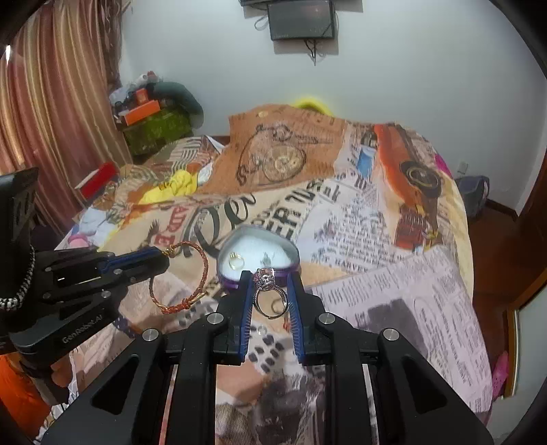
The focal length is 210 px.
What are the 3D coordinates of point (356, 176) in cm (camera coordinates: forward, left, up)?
(43.5, -20.2, 11.2)

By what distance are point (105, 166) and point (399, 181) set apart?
1.42 metres

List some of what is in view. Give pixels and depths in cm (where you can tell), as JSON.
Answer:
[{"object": "small clear ring", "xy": [264, 279]}, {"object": "heart-shaped box", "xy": [294, 260], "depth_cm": 24.4}]

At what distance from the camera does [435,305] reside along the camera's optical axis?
0.612ft

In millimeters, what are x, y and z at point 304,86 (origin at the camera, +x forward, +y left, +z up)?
(1153, -248, 922)

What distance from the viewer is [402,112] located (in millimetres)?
1004

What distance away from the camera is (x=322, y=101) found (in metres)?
1.19

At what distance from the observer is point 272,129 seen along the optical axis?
61.0 centimetres

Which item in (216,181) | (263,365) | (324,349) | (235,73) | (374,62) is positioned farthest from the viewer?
(235,73)

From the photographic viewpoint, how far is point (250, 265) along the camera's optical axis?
0.822ft

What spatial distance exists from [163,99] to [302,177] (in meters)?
1.40

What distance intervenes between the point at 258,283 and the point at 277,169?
0.50 metres

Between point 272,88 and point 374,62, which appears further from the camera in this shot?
point 272,88

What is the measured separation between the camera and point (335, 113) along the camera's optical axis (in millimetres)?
1216

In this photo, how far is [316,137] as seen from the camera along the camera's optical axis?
0.58 meters

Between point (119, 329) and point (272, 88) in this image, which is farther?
point (272, 88)

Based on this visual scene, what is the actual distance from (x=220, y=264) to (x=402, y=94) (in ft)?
4.67

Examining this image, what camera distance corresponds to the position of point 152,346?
0.189ft
